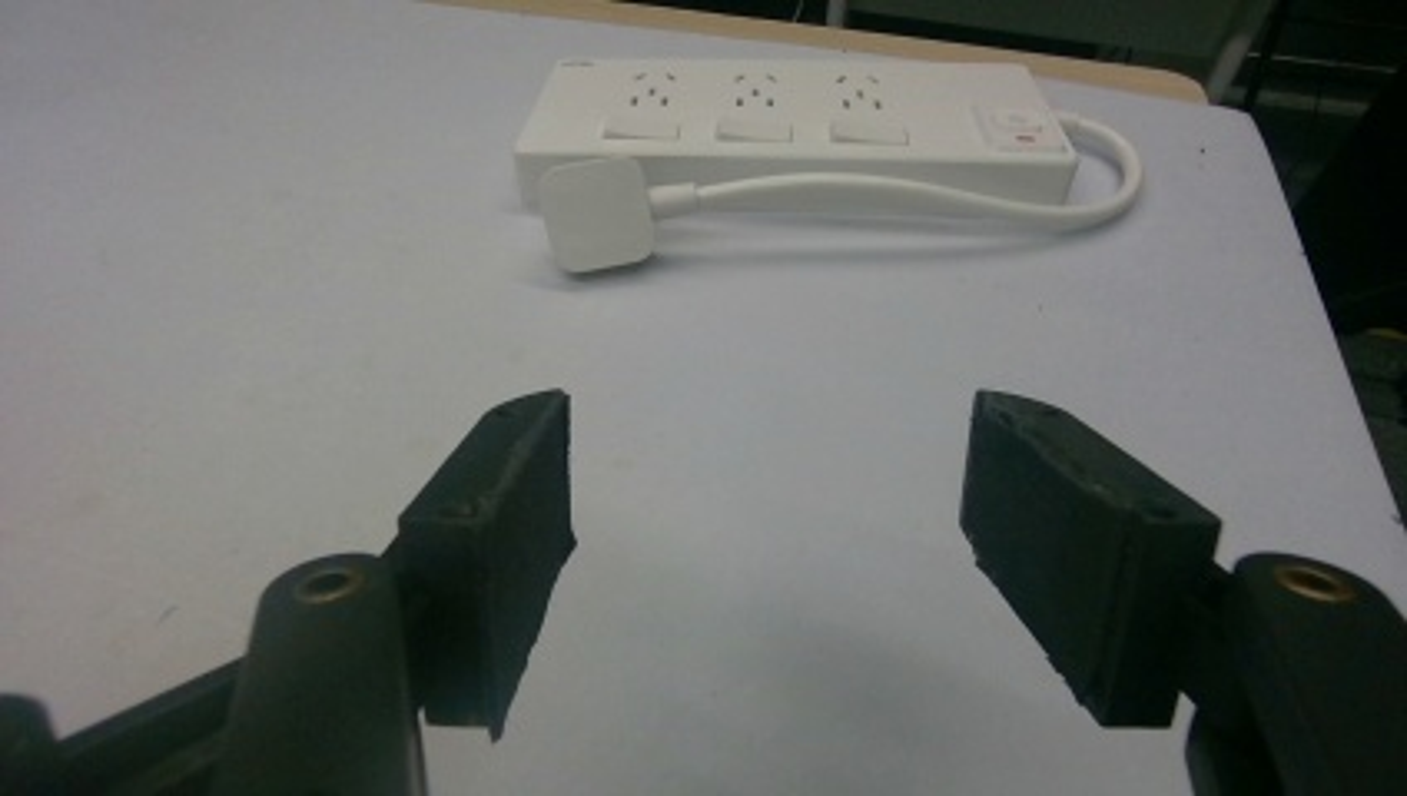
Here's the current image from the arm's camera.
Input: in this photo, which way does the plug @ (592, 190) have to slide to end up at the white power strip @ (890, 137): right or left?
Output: right
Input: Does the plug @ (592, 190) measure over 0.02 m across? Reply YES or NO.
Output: YES
